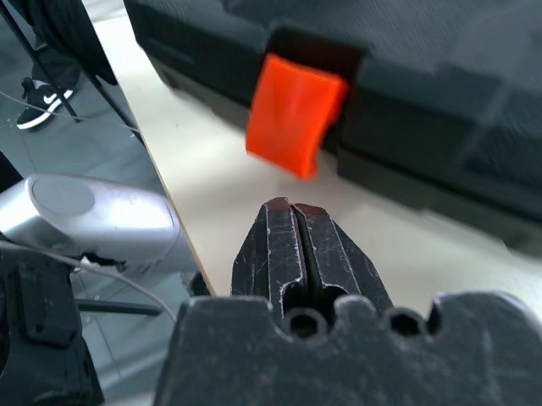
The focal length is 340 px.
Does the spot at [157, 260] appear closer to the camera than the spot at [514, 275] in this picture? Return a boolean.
False
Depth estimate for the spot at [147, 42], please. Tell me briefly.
About 17.0 centimeters from the camera.
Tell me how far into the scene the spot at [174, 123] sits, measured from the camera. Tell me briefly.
Depth: 20.0 centimeters.
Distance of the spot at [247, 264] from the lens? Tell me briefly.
Around 6.9 centimeters.
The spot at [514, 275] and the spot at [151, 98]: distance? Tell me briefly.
The distance is about 20.9 centimeters.
